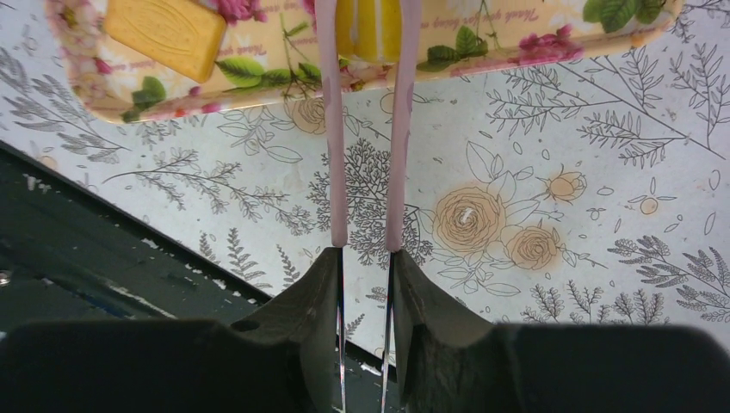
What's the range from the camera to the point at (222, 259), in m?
0.232
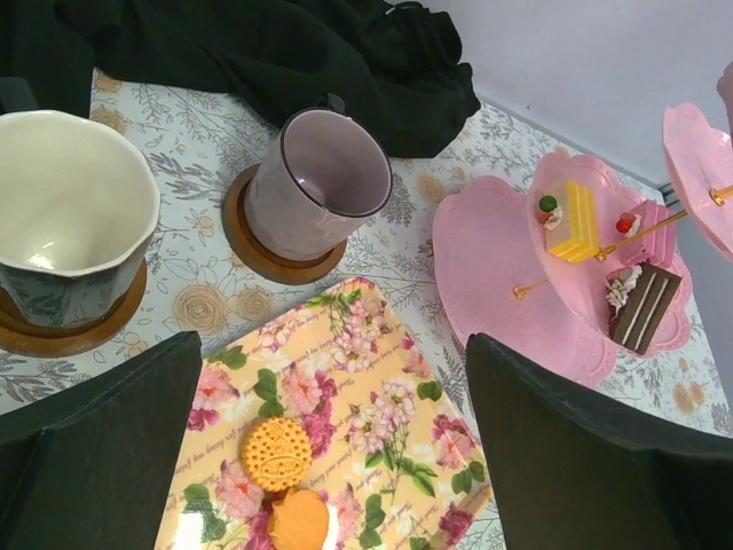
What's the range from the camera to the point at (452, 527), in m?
0.378
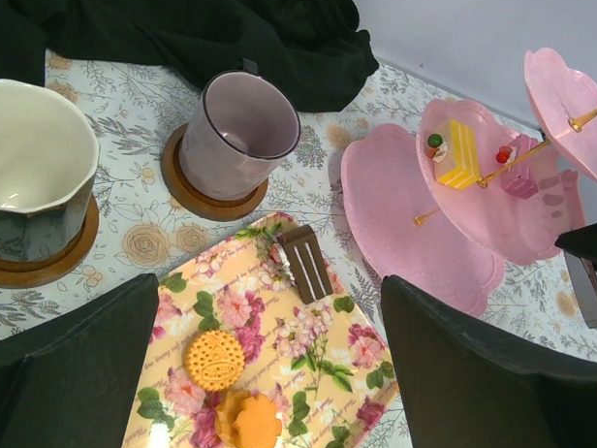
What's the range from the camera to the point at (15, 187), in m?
0.289
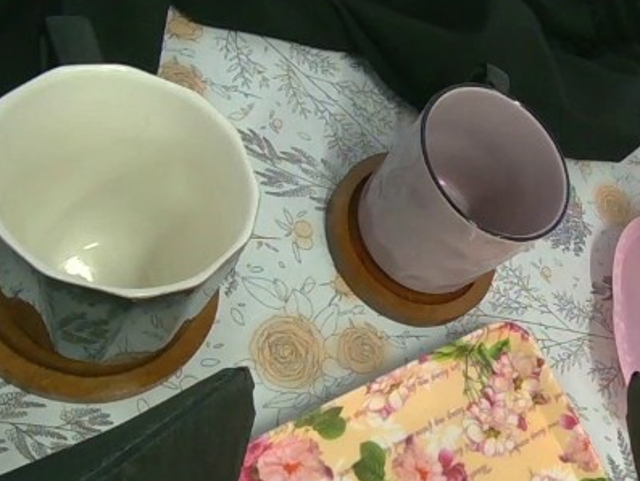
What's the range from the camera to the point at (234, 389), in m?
0.141
